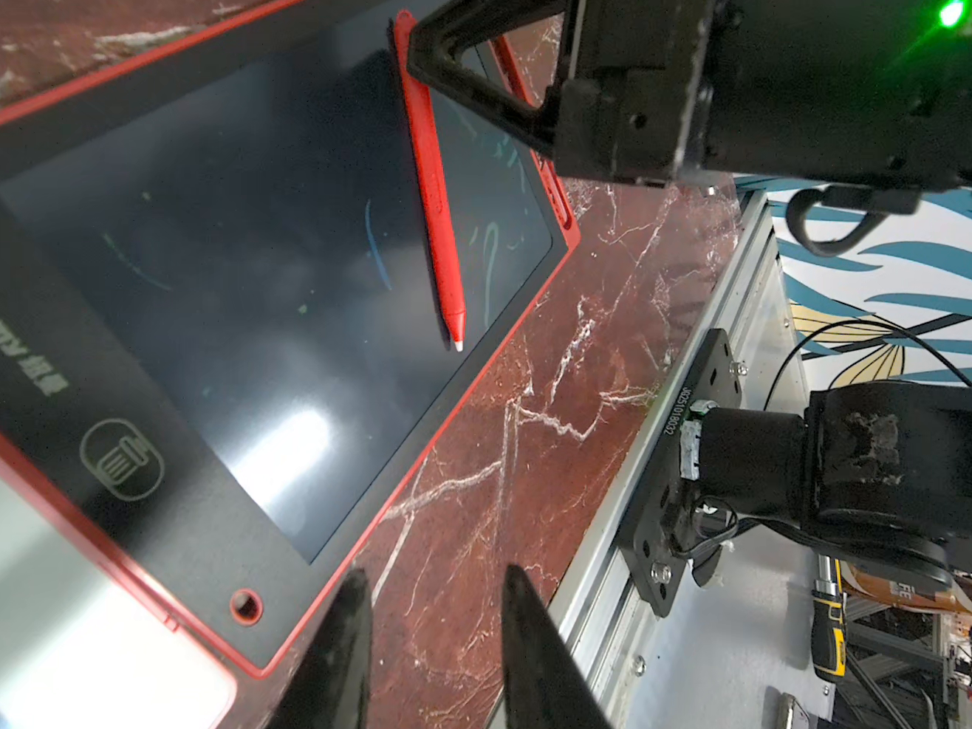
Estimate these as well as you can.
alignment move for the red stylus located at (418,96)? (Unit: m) left 0.006, up 0.070
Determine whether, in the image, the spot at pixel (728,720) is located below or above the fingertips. below
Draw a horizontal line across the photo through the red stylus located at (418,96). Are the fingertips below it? yes
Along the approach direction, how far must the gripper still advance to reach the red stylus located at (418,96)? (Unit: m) 0.135
